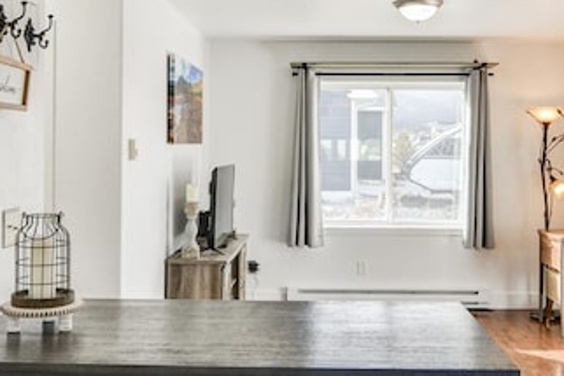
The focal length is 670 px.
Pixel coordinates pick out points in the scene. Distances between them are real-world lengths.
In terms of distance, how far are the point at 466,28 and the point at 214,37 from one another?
6.99 ft

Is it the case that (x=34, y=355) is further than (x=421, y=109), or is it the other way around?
(x=421, y=109)

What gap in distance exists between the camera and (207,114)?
601 cm

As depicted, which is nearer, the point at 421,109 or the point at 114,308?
the point at 114,308

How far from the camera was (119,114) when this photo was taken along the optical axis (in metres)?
3.37

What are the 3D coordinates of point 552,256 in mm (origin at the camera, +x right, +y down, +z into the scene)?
(2135, 537, 5408)

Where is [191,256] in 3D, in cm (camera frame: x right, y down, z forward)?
(-59, 44, 440)

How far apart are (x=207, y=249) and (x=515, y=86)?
3.17 metres

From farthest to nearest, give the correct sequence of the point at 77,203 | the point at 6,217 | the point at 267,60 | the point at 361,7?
the point at 267,60 > the point at 361,7 > the point at 77,203 > the point at 6,217

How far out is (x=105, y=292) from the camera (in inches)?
133

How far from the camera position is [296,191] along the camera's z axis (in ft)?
19.4

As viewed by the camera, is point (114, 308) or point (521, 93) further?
point (521, 93)

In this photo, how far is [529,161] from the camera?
6.03m

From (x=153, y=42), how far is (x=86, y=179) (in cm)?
108

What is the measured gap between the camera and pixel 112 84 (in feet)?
11.0

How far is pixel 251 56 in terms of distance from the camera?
237 inches

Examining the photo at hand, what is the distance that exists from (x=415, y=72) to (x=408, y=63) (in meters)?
0.10

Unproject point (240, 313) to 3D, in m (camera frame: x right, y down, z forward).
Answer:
(-0.13, 0.41, 2.18)

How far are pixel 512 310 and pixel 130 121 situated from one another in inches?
159

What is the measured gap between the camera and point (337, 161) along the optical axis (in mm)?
6136

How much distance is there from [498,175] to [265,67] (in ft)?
7.51

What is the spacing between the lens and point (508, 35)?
18.8 feet

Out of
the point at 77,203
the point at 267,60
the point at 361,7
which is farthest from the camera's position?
the point at 267,60
